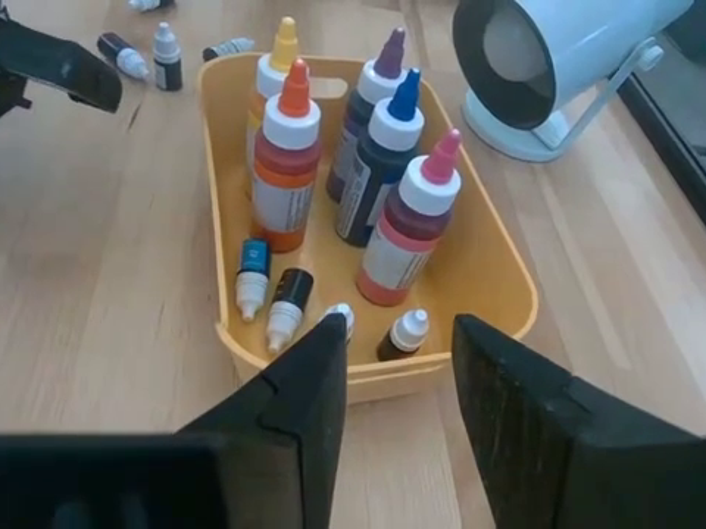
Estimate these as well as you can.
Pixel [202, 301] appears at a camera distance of 0.274 meters.
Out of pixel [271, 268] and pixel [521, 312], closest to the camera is pixel [521, 312].
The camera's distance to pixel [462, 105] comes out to 0.444 meters.
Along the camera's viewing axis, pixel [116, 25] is 0.411 meters out.
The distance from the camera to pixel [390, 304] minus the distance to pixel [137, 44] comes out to -0.109 meters.
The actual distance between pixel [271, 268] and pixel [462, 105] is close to 0.261 meters.
